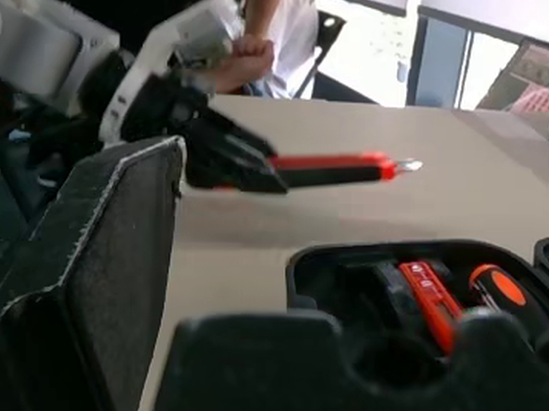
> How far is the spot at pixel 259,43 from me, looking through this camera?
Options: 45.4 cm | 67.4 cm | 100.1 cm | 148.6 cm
100.1 cm
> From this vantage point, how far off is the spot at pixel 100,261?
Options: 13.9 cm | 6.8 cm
6.8 cm
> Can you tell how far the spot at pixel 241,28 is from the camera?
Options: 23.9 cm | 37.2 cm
37.2 cm
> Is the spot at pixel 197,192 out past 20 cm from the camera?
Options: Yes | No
Yes
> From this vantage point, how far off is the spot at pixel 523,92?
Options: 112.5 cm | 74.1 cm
112.5 cm
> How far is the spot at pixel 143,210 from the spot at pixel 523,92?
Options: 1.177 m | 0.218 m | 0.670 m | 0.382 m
1.177 m
